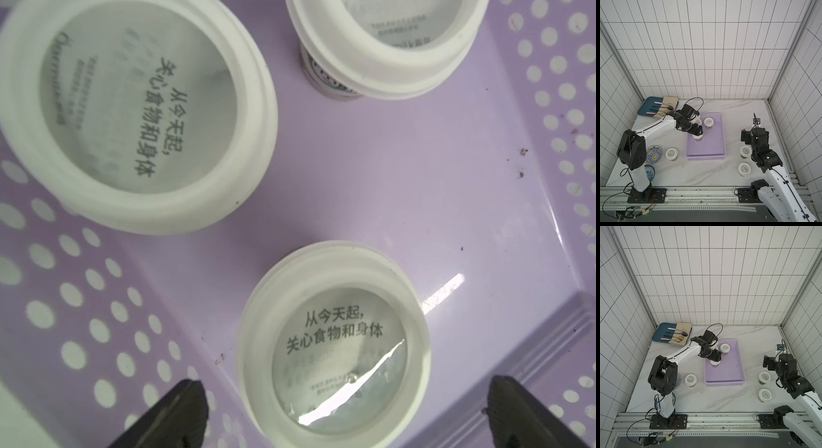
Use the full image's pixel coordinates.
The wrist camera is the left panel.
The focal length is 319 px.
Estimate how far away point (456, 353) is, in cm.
21.4
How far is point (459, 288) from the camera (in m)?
0.209
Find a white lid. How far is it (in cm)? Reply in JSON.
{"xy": [334, 353], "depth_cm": 10.7}
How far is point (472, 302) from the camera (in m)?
0.213
